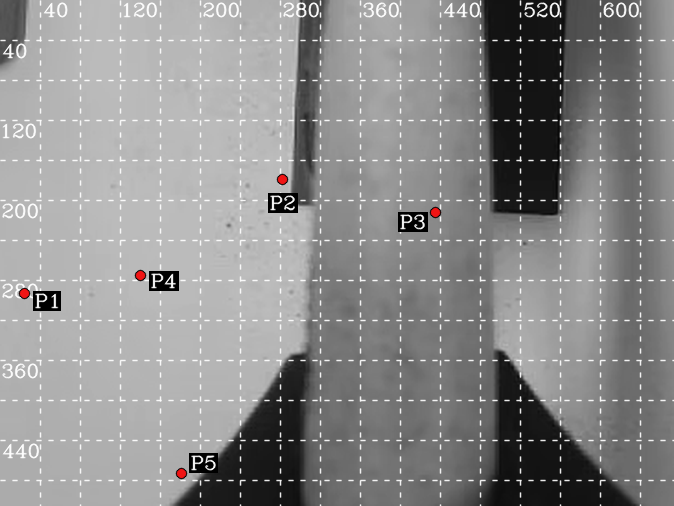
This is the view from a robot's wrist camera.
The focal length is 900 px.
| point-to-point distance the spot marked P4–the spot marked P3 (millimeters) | 206 |
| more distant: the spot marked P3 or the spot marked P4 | spot marked P4 |
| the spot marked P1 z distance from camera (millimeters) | 287 |
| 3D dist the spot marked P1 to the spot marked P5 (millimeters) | 73 |
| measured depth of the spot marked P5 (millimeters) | 279 |
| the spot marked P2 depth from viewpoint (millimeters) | 273 |
